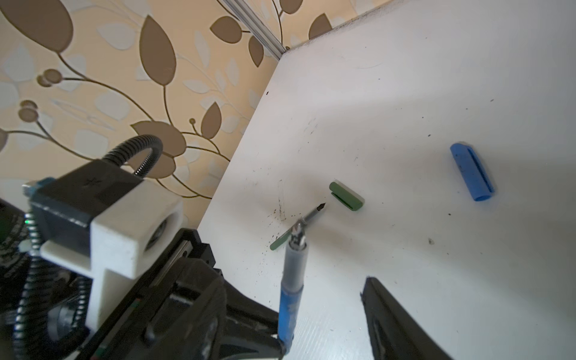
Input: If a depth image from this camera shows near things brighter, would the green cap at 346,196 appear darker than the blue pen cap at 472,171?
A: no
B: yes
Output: B
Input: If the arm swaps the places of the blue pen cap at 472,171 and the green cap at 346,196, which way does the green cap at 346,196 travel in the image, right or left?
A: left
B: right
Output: B
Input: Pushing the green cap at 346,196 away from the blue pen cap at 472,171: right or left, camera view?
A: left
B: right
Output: A
